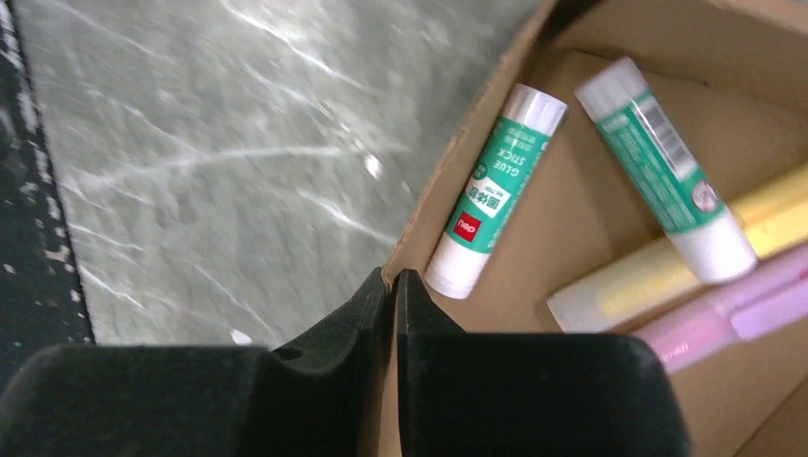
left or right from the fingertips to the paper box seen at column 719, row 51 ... Right.
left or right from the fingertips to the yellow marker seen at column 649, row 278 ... Right.
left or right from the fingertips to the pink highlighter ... Right.
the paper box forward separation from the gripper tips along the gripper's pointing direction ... 3.3 cm.
